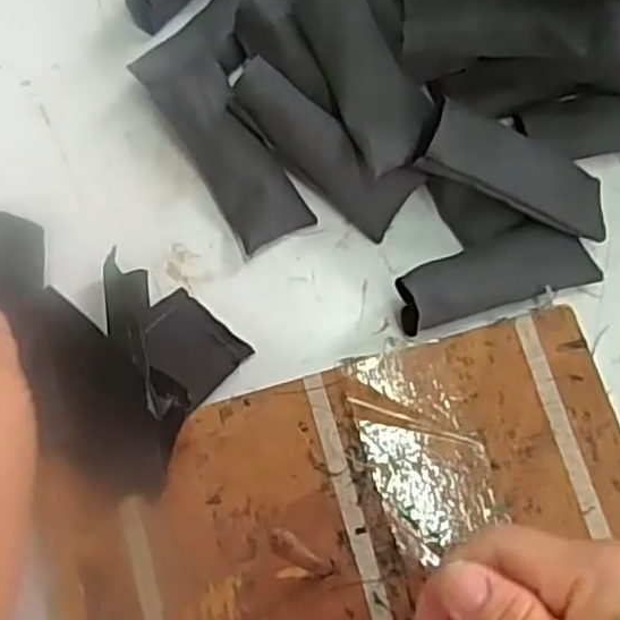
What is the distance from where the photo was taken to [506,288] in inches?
14.89

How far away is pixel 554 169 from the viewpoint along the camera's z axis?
396mm

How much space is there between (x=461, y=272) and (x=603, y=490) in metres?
0.121

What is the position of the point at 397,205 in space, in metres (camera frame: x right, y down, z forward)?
(0.045, -0.054, 0.402)

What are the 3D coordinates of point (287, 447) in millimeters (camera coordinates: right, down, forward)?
(-11, 66, 363)

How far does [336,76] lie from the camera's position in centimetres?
38.8

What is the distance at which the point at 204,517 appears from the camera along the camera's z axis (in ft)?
1.160

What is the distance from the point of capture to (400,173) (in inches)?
15.59

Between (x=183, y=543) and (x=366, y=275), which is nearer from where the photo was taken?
(x=183, y=543)

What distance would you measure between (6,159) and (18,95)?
0.134 feet

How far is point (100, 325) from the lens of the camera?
15.13 inches

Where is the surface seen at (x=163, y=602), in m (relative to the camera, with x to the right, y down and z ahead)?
(-0.066, 0.133, 0.342)

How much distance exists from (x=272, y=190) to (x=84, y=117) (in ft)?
0.407

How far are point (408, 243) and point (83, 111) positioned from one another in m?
0.200

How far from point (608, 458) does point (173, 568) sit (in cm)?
20.9

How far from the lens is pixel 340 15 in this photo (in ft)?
1.270

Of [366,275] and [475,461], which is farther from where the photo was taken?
[366,275]

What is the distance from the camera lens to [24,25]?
45.9 cm

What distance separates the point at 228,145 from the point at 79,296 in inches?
4.30

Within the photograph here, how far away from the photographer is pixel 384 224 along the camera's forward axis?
40.5 centimetres

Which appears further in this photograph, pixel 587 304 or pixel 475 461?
pixel 587 304
